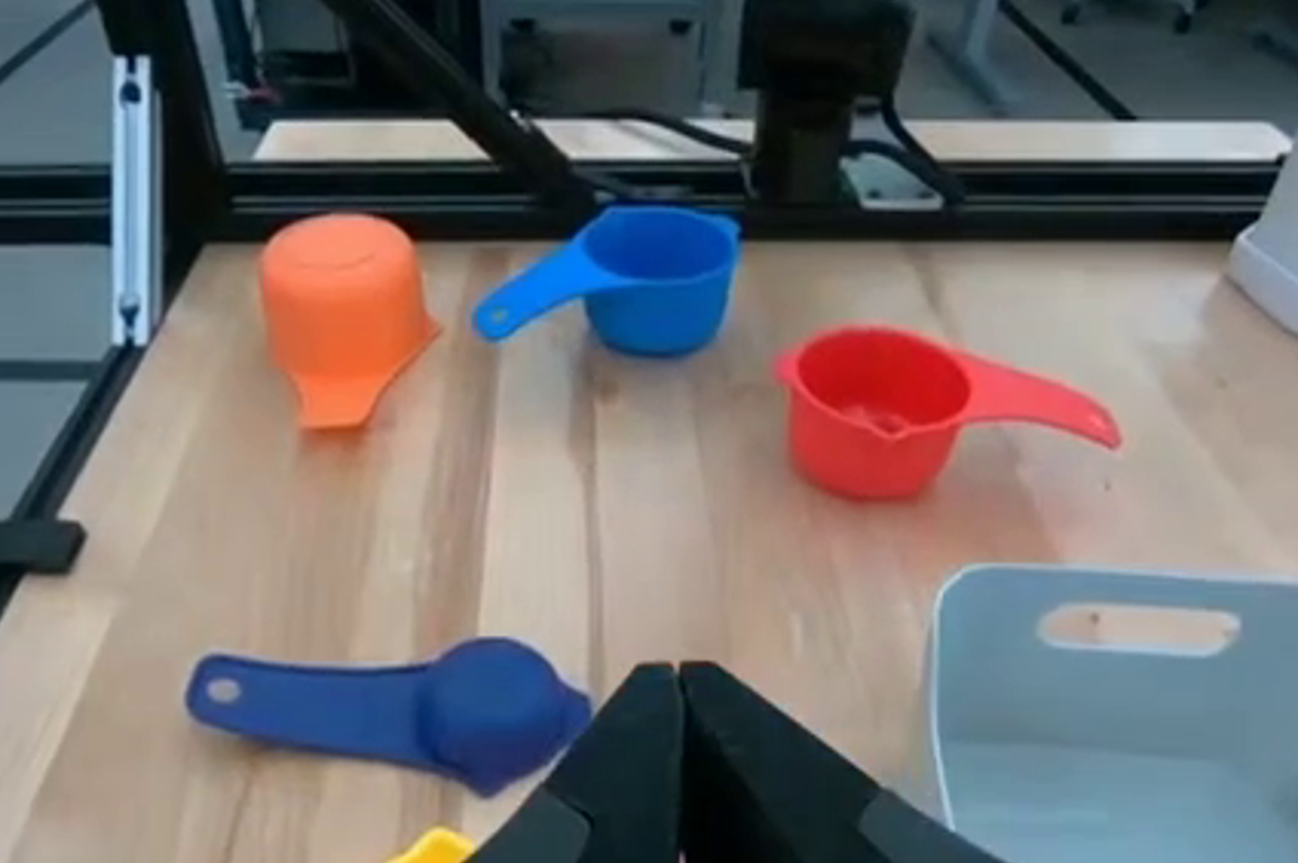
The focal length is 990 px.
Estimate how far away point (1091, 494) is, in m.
0.421
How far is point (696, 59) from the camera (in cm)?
286.3
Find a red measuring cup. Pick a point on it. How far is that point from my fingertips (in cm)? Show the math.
Where the fingertips would meet: pixel (671, 701), depth ≈ 10.9 cm
Red measuring cup: pixel (886, 390), depth ≈ 43.4 cm
Ahead = object depth - fingertip depth = 43.4 - 10.9 = 32.5 cm
Right of the fingertips ≈ 12.6 cm
Down from the fingertips ≈ -8.1 cm
Total distance = √(ahead² + right² + down²) = √(32.5² + 12.6² + (-8.1)²) = 35.8 cm
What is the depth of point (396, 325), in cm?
47.9
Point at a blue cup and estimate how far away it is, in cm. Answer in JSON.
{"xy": [681, 249], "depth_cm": 51.0}
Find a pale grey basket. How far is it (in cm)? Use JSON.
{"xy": [1293, 769], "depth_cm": 30.3}
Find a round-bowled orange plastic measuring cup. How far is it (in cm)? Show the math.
Position in the image: (347, 322)
Opposite edges: (271, 339), (424, 297)
Span in the image = √((424 - 271)² + (339 - 297)²) = 159 px
True span ≈ 7.6 cm
Depth = focal length · true span / span in the image = 990 · 7.6 / 159 = 47.3 cm
